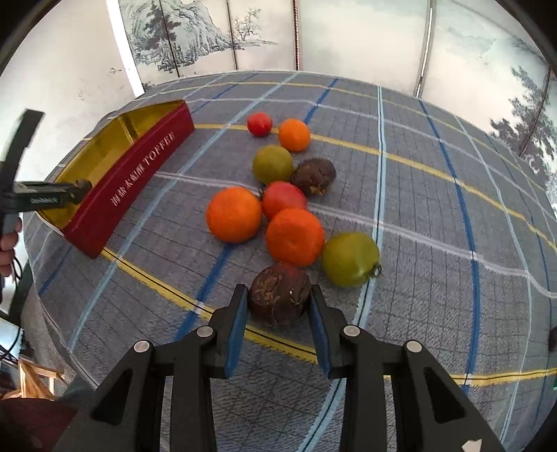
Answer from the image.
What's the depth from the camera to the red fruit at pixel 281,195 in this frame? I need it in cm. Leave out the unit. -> 14.9
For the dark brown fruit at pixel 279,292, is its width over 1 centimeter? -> Yes
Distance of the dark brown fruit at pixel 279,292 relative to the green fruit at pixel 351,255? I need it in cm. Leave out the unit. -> 4.6
